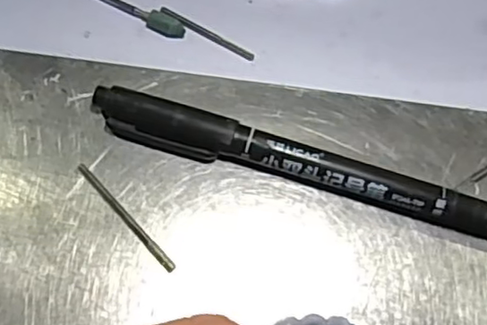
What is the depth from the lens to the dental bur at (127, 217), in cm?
19.4
